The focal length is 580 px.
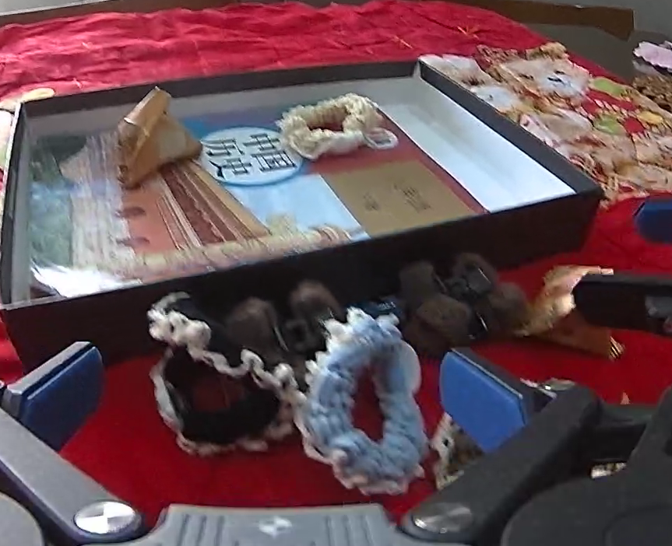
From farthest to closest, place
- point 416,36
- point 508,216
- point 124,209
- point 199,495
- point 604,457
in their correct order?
point 416,36
point 124,209
point 508,216
point 199,495
point 604,457

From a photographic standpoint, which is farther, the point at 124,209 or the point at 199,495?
the point at 124,209

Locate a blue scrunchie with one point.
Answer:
(366, 414)

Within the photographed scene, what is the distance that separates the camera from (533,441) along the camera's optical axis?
0.273ft

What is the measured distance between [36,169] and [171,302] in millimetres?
191

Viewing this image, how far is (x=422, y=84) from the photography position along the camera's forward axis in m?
0.459

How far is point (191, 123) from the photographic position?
0.395m

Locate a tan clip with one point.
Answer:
(568, 309)

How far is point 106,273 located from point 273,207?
0.104 m

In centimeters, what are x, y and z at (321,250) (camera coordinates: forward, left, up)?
(24.3, 0.6, 1.0)

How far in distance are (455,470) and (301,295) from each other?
9.1cm

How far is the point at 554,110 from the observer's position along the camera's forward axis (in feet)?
1.662

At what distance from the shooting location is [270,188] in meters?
0.344

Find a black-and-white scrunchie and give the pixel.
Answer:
(218, 386)

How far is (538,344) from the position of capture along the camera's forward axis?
0.271m

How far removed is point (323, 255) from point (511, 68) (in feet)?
1.438

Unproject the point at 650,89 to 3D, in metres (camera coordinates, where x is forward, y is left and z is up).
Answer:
(0.626, -0.402, 0.218)

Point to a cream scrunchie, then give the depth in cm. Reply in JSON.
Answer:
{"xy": [331, 126], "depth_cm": 40.4}

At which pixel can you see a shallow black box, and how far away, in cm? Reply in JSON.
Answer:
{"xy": [510, 215], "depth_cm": 28.4}

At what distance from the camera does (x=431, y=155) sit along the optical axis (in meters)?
0.396

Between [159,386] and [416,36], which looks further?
[416,36]

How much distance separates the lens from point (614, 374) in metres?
0.258
